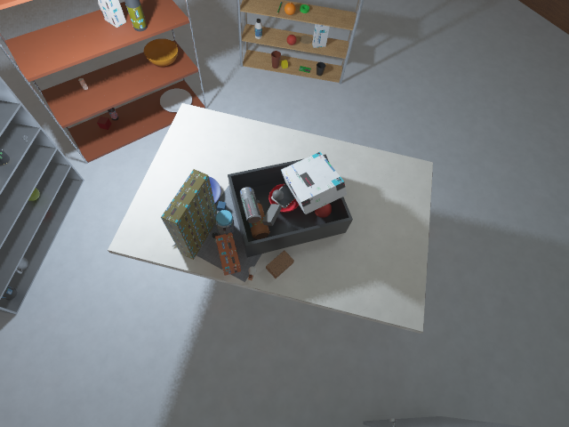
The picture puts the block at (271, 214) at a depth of 1.32 m.
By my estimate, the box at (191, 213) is 1.12 m from the camera.
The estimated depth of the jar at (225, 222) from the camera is 1.28 m.
